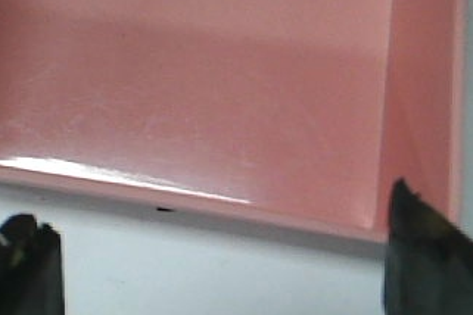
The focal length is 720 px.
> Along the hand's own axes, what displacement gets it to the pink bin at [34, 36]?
9.3 centimetres to the left, 4.8 centimetres down and 25.9 centimetres forward
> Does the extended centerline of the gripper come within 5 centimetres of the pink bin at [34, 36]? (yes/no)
no
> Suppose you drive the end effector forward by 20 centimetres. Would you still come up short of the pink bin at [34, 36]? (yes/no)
yes
